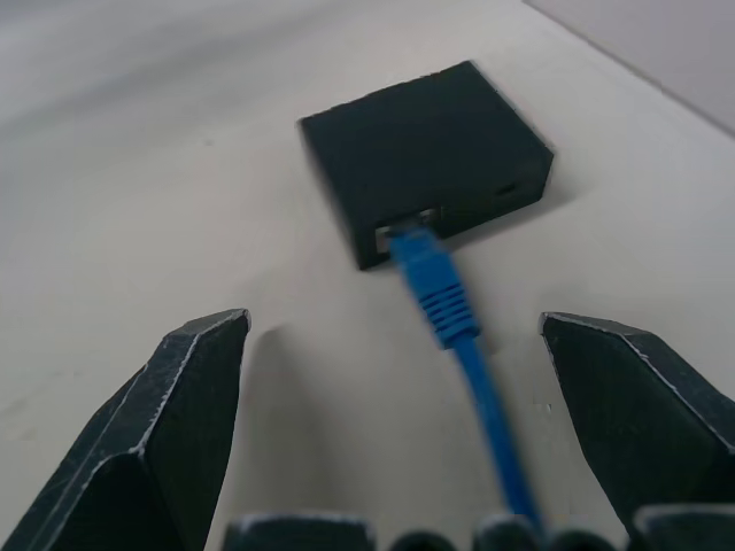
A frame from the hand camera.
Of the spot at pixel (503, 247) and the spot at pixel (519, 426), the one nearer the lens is the spot at pixel (519, 426).
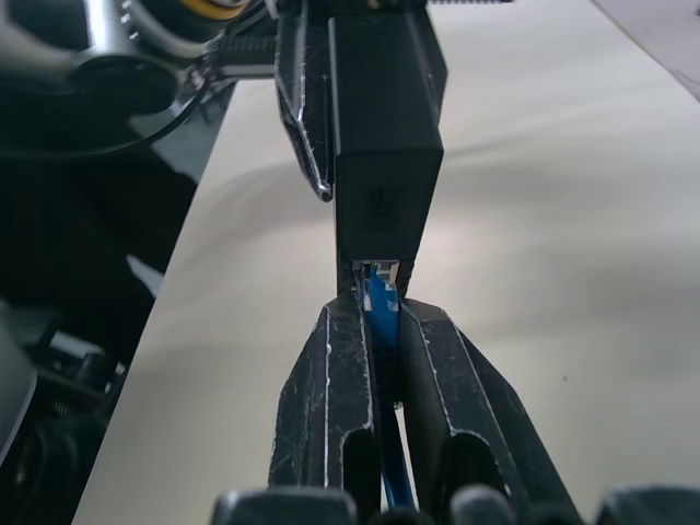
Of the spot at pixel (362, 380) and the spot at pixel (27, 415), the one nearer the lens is the spot at pixel (362, 380).
